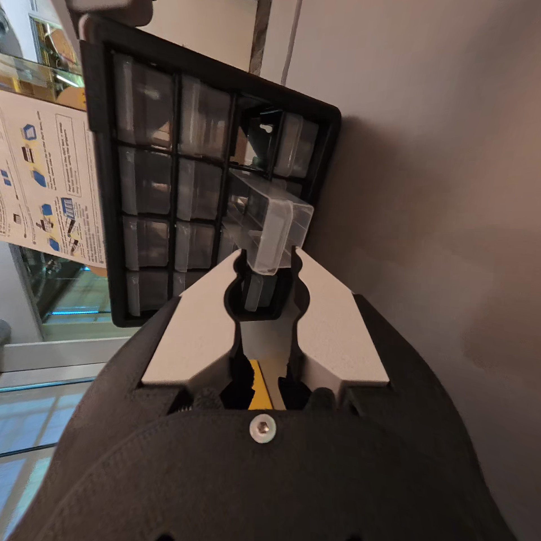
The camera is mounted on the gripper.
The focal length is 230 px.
how far away is the spot at (15, 232) from the camera in this shot 0.478 m.
Depth of the spot at (382, 305) from the viewer? 0.178 m.
Compare the depth of the spot at (35, 262) and the spot at (537, 286). Which is farther? The spot at (35, 262).
Which would the camera see as farther away: the spot at (208, 157) or the spot at (323, 348)? The spot at (208, 157).
Taking depth into account, what's the distance between the spot at (208, 157) and the spot at (35, 262)? 4.328 m.
